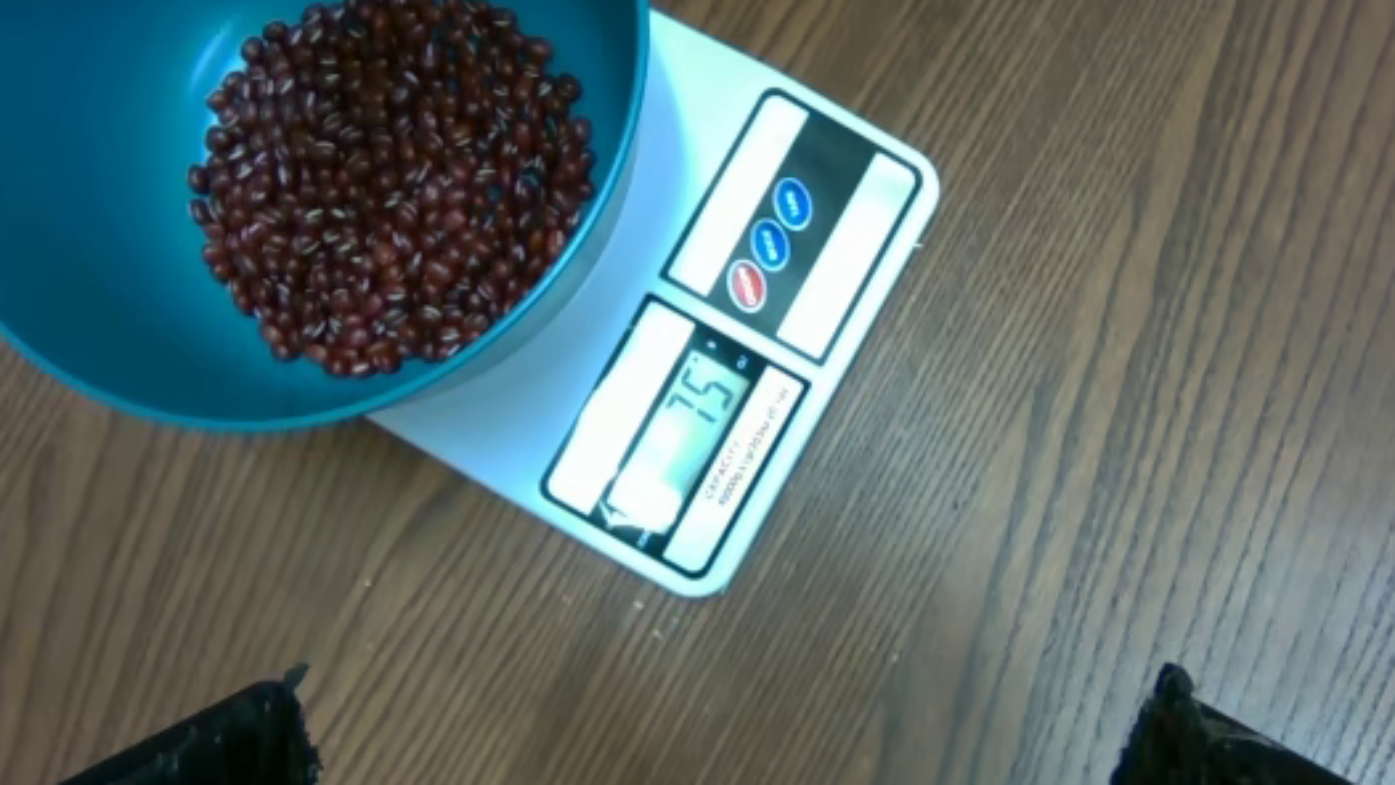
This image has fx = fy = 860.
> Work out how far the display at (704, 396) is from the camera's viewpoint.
25.6 cm
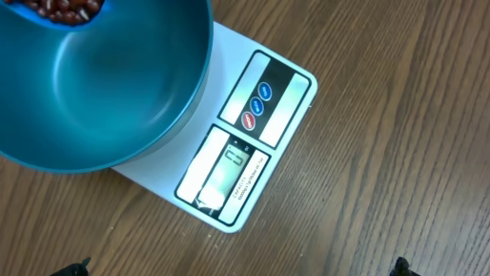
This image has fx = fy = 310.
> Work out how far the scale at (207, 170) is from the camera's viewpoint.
25.5 cm
